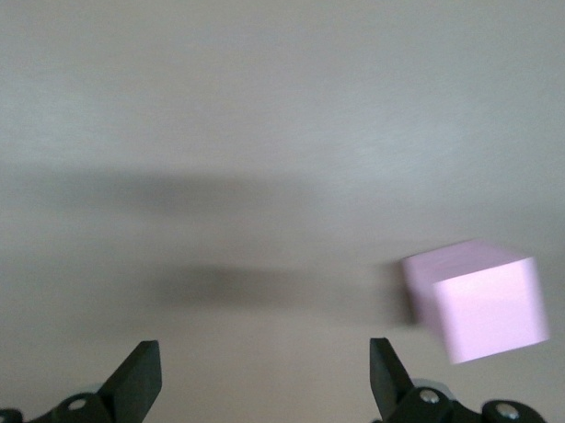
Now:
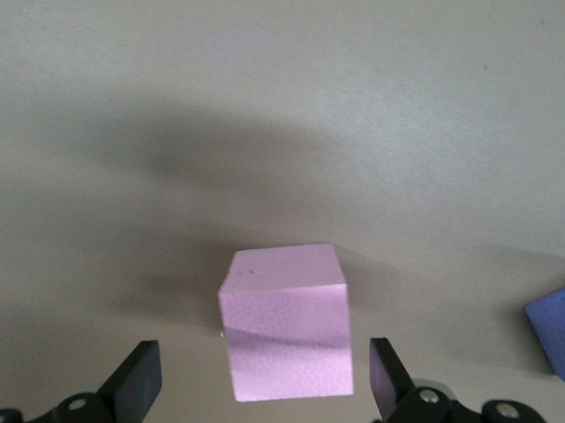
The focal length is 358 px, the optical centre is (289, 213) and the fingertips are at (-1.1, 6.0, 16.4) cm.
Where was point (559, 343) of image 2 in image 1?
out of view
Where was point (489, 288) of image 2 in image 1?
out of view
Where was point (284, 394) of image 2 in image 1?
[495, 349]
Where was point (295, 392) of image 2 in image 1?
[502, 346]
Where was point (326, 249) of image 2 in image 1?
[479, 243]
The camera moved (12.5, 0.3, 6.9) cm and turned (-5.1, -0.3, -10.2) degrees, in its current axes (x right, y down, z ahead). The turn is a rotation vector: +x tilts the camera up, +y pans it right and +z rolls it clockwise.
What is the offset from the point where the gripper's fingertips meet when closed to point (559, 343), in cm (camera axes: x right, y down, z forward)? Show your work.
Match in image 1: out of view, so can't triangulate
Depth by eye: about 20.4 cm
Right of the camera: about 15.7 cm
Down from the camera: about 7.5 cm
From the fingertips = (right, down, depth) - fingertips = (15.7, 7.5, 20.4) - (-1.1, 6.0, 16.4) = (16.8, 1.5, 4.0) cm
Between the fingers? no
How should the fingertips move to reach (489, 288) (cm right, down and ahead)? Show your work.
Match in image 1: out of view, so can't triangulate
Depth by eye: about 22.8 cm
Right of the camera: about 12.9 cm
Down from the camera: about 4.8 cm
From the fingertips = (right, down, depth) - fingertips = (12.9, 4.8, 22.8) - (-1.1, 6.0, 16.4) = (14.0, -1.2, 6.4) cm
Between the fingers? no
